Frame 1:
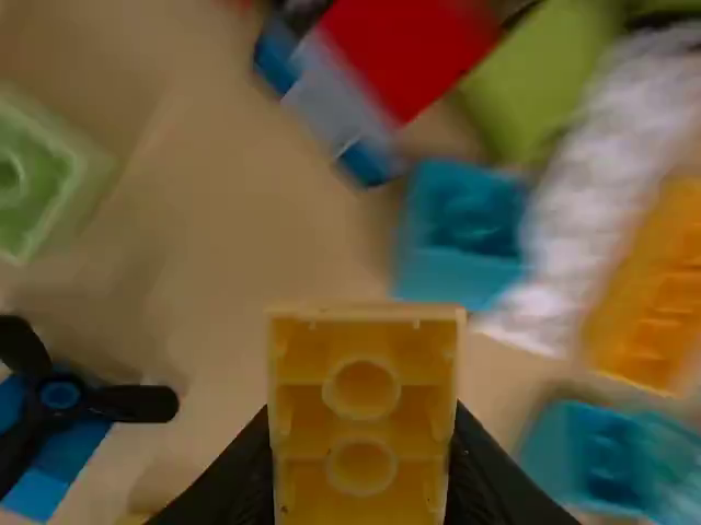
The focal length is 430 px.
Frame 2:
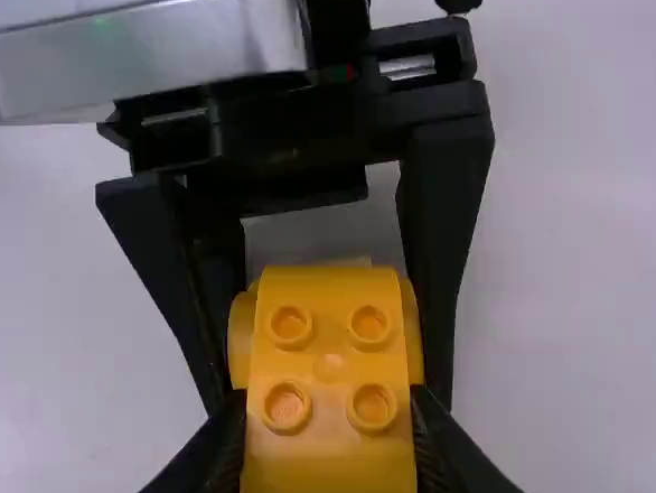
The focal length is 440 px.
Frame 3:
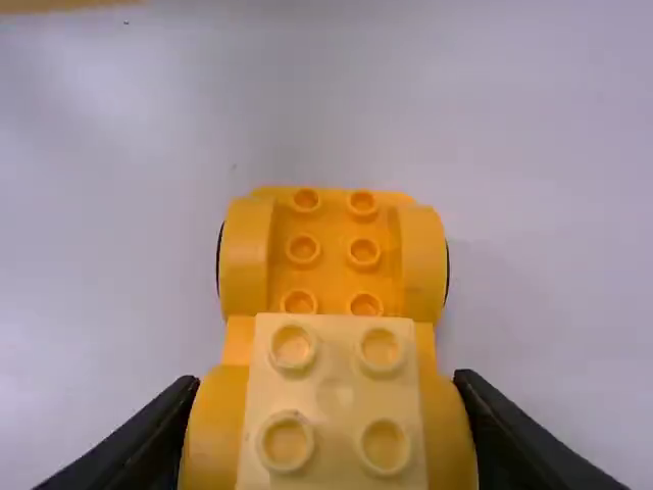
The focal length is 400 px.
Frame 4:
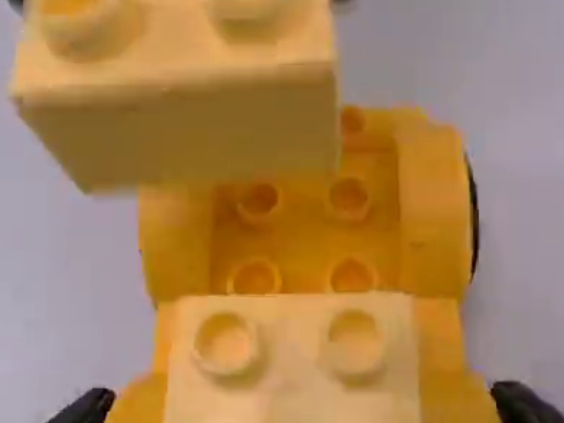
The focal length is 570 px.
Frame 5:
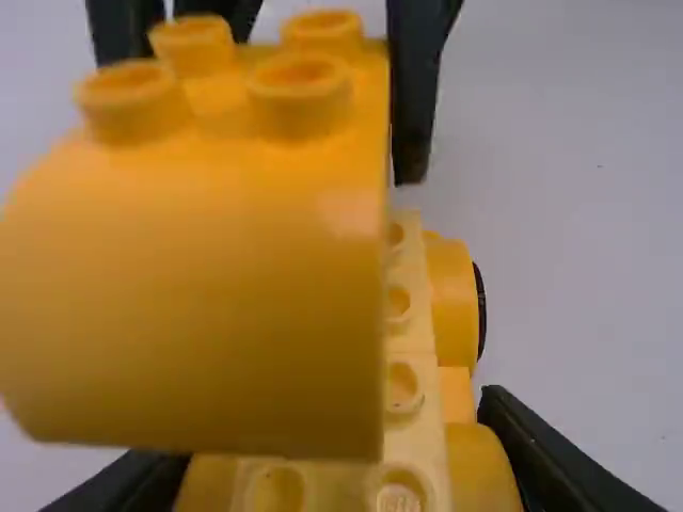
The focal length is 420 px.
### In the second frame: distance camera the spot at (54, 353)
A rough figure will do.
161 mm

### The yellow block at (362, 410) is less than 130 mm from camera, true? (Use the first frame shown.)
yes

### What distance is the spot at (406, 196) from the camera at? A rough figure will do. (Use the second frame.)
107 mm

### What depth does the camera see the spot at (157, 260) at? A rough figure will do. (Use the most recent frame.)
33 mm

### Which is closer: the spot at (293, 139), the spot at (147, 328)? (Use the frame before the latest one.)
the spot at (293, 139)

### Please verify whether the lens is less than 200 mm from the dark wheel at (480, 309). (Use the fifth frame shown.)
yes

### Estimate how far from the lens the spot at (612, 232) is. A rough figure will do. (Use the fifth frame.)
140 mm

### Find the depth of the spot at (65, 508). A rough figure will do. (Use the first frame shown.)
144 mm

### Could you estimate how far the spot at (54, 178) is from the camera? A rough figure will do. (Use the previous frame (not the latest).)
152 mm

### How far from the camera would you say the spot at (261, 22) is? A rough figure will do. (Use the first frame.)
108 mm

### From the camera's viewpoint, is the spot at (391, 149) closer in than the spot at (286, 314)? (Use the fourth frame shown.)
no

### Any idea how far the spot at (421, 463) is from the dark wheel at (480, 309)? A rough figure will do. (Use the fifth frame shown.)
43 mm

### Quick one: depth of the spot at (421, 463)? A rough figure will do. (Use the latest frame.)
61 mm

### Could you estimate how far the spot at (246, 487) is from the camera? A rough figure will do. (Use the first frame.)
62 mm

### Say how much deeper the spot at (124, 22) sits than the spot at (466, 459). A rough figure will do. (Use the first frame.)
39 mm

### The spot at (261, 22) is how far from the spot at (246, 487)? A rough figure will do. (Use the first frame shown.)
106 mm

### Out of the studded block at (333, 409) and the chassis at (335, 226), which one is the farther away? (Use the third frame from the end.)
the chassis

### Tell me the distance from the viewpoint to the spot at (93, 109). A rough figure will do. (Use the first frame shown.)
111 mm

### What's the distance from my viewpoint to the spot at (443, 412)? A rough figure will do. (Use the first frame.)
75 mm

